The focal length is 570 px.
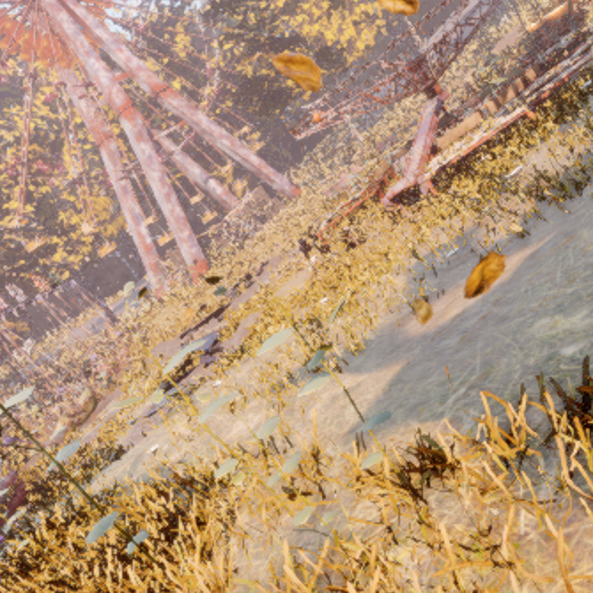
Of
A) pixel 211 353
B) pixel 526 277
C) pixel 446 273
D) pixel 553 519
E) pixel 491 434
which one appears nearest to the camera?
pixel 553 519

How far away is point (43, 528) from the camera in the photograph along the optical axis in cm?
803

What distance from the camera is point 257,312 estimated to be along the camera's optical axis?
19.2 meters

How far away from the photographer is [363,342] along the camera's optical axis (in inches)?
337

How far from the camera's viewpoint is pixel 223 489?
643 centimetres

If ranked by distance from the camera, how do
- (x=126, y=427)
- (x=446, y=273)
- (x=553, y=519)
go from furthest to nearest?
(x=126, y=427) → (x=446, y=273) → (x=553, y=519)

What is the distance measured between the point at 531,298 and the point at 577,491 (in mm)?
3402

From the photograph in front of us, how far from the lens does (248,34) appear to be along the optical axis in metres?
50.7

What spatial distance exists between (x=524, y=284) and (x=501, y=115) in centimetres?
1111

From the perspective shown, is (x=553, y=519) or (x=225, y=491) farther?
(x=225, y=491)

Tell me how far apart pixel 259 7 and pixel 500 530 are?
5233 cm

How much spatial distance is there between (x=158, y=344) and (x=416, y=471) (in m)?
32.0

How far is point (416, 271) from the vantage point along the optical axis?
10513 mm

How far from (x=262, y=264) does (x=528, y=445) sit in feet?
102

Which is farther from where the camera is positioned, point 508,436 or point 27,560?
point 27,560

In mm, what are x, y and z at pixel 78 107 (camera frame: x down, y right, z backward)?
(-17025, -19752, -56588)

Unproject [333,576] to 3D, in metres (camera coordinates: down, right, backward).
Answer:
(1.90, 0.26, -3.65)

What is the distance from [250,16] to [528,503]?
51.6 m

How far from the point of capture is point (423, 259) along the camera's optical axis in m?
10.4

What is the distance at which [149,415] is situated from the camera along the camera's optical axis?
17730 millimetres

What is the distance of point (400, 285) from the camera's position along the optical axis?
406 inches

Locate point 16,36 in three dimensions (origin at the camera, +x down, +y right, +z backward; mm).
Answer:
(-20932, -22642, -51508)

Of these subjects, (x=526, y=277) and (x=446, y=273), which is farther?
(x=446, y=273)
